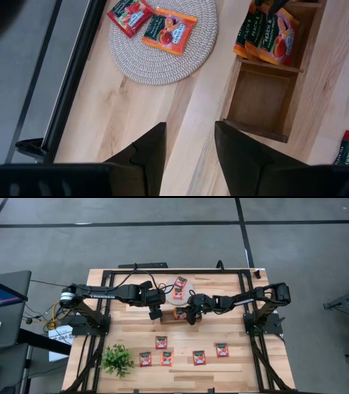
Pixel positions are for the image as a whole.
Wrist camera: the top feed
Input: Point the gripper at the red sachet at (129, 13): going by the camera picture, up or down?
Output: up
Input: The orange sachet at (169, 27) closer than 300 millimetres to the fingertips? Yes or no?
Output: yes
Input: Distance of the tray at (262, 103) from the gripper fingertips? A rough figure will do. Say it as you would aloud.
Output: one hundred seventy-three millimetres
